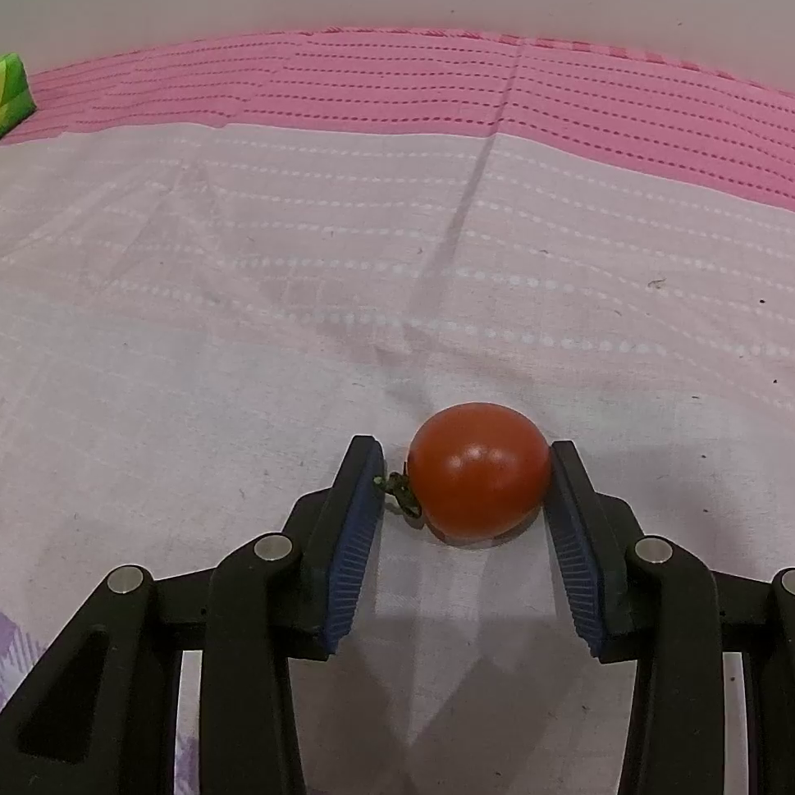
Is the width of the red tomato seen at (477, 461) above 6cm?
No.
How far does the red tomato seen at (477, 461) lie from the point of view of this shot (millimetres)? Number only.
96
